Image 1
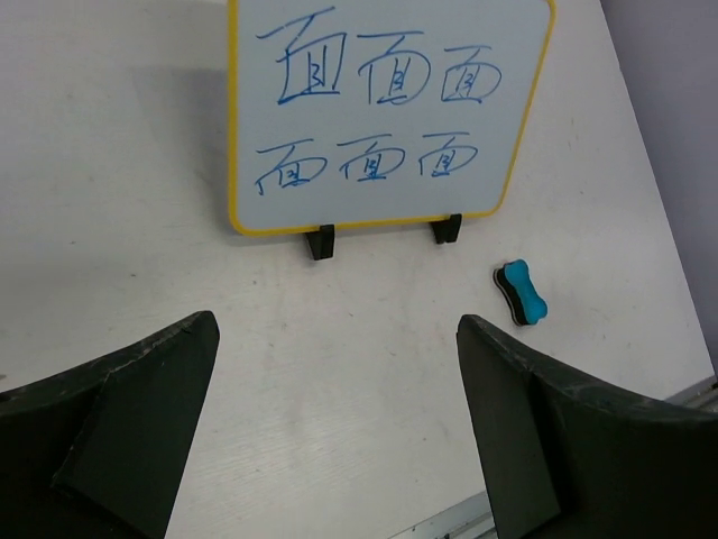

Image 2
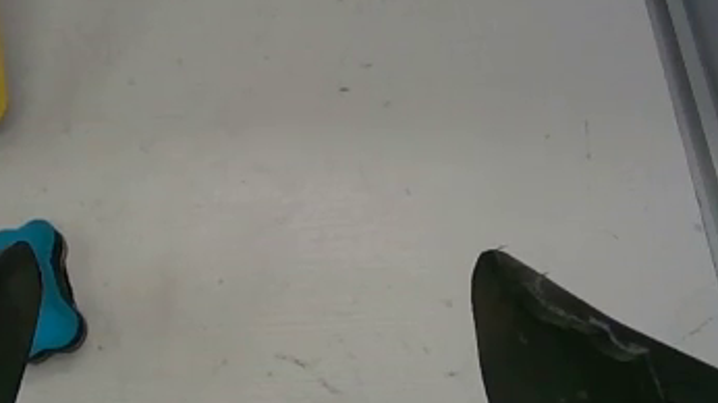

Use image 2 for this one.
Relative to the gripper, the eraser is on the left.
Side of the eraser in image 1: right.
